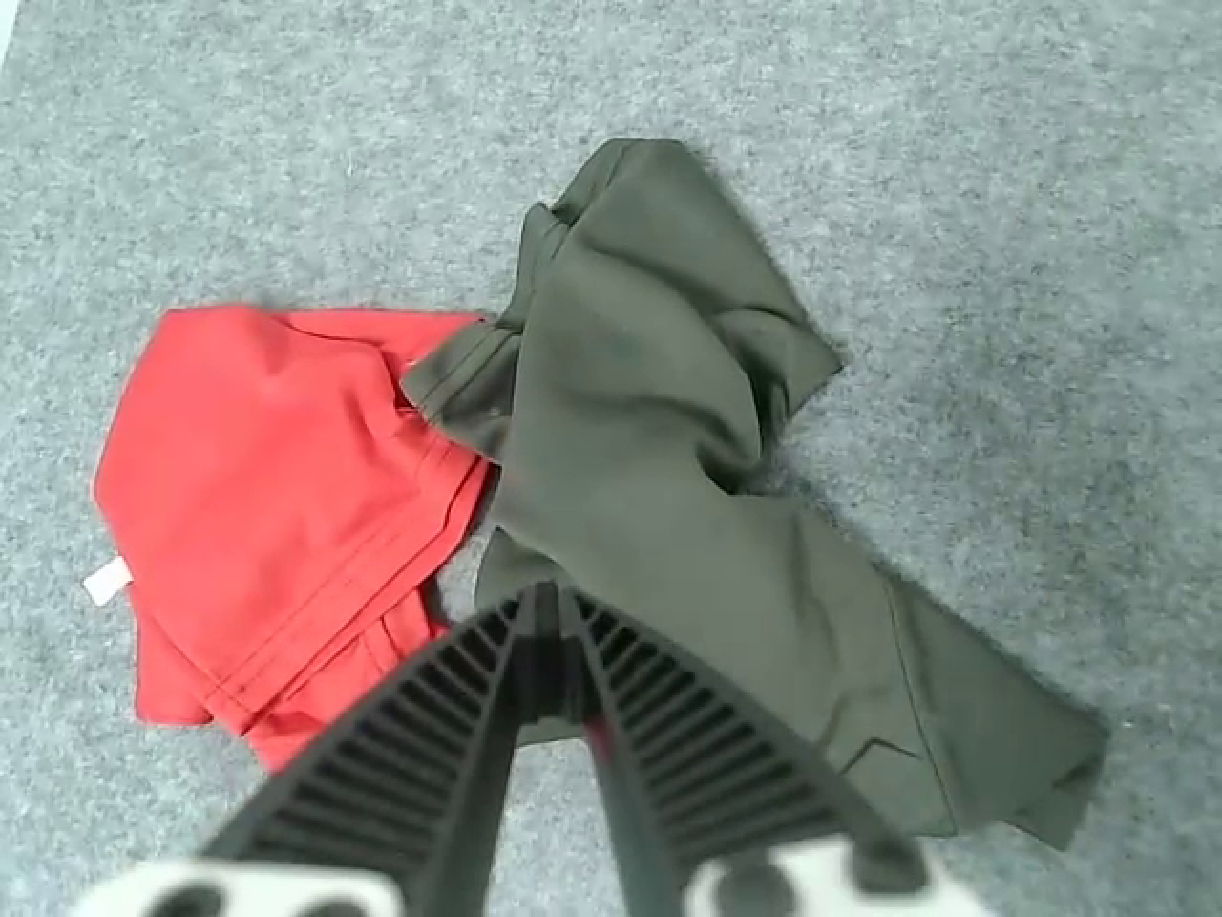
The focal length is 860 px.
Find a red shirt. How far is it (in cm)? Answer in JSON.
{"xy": [281, 505], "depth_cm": 32.7}
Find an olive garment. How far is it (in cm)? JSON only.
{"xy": [642, 367], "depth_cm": 30.1}
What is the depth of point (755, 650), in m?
0.267
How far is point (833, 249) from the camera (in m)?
0.334
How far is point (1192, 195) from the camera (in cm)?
31.0
